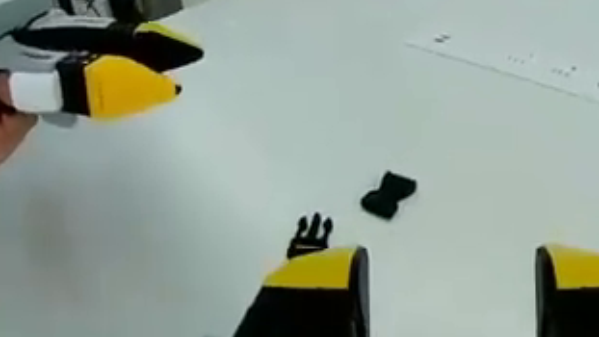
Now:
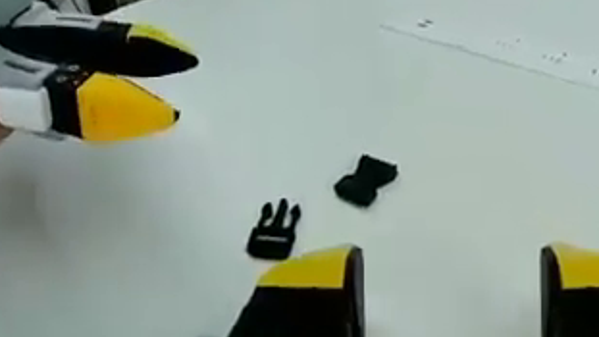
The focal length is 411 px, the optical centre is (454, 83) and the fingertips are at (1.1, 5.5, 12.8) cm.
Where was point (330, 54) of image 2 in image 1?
[351, 72]
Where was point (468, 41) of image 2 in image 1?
[482, 56]
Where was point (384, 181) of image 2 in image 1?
[404, 195]
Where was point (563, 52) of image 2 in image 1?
[573, 66]
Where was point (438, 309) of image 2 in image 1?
[449, 310]
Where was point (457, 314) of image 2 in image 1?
[465, 315]
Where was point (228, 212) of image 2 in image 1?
[253, 230]
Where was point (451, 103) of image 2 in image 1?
[466, 119]
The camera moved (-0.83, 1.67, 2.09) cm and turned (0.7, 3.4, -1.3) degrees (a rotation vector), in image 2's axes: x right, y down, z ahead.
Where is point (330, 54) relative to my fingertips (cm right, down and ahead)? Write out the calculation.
Same point in image 1: (351, 72)
Lens distortion: small
Without the rotation = (351, 72) rotated by (-0.7, -3.4, 1.3) degrees = (325, 74)
Disparity in y = 74 - 54 = 20 px
Pixels from centre = 74 - 83 = -9 px
Depth = (focal length * move down - pixels from centre * move ahead) / disparity = (411 * 1.67 - (-9) * 2.09) / 20 = (686.37 - (-18.81)) / 20 = 705.18 / 20 = 35.3 cm
Right of the camera ~ -11.0 cm
Down from the camera ~ -2.5 cm
Offset = (right, down, depth) - fingertips = (-11.0, -2.5, 35.3) - (1.1, 5.5, 12.8) = (-12.1, -8.0, 22.5) cm
If I closed now, would that point be between the fingertips? no
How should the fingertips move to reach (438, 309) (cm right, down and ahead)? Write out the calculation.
Same point in image 1: (449, 310)
Lens distortion: noticeable, but triangulation still works here
Without the rotation = (449, 310) rotated by (-0.7, -3.4, 1.3) degrees = (419, 317)
Disparity in x = 419 - 438 = -19 px
Pixels from centre = 419 - 454 = -35 px
Depth = (focal length * move right - pixels from centre * move ahead) / disparity = (411 * (-0.83) - (-35) * 2.09) / (-19) = (-341.13 - (-73.15)) / (-19) = -267.98 / (-19) = 14.1 cm
Right of the camera ~ -0.6 cm
Down from the camera ~ 8.7 cm
Offset = (right, down, depth) - fingertips = (-0.6, 8.7, 14.1) - (1.1, 5.5, 12.8) = (-1.7, 3.2, 1.3) cm
If I closed now, would that point be between the fingertips? no
